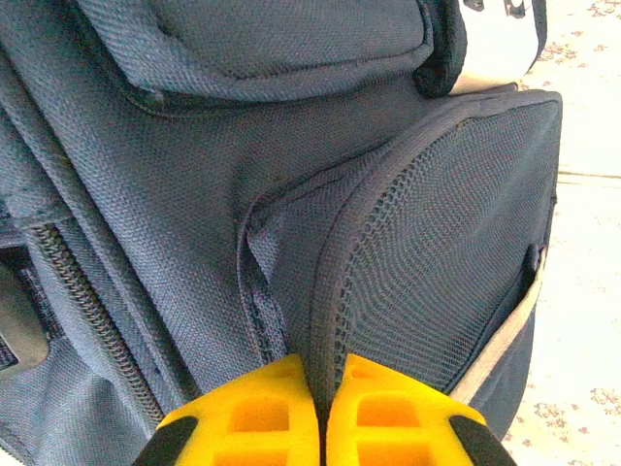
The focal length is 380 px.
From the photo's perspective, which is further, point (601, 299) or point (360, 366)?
point (601, 299)

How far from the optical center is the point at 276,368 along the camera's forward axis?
3.19 inches

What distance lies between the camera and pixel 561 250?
0.672 m

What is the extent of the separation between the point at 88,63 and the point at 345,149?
7.8 centimetres

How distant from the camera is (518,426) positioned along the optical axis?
62.0 cm

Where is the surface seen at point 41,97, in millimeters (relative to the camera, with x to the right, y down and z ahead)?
(-57, -28, 79)

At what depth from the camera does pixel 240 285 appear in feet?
0.322

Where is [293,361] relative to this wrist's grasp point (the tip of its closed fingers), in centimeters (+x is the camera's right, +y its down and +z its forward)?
(-0.6, -0.7, -0.9)

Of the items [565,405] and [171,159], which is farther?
[565,405]

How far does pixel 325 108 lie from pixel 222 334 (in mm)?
78

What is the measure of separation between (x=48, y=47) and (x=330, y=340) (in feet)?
0.272

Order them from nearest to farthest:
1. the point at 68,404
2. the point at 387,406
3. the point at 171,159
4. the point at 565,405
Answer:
1. the point at 387,406
2. the point at 171,159
3. the point at 68,404
4. the point at 565,405

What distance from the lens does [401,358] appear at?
0.127 meters

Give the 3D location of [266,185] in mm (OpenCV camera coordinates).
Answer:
(-14, -14, 109)

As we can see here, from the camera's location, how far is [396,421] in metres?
0.070

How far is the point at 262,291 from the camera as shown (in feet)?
0.328

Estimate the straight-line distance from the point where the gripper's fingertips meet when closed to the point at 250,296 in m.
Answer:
0.027

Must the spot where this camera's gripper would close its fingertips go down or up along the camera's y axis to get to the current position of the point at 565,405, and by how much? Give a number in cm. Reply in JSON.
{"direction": "down", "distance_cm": 23.5}

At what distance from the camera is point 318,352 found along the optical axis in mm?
77

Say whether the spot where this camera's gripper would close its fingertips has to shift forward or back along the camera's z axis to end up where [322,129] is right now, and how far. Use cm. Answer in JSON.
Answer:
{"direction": "forward", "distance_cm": 3.2}

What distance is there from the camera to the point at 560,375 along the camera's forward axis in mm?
610

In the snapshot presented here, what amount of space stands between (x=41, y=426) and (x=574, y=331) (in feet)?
2.364

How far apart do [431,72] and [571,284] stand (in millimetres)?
632

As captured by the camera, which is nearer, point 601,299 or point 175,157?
point 175,157

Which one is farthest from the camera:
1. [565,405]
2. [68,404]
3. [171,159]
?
[565,405]

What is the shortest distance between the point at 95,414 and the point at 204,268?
7.3cm

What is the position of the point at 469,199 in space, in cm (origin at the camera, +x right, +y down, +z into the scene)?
(6.0, -1.3, 14.9)
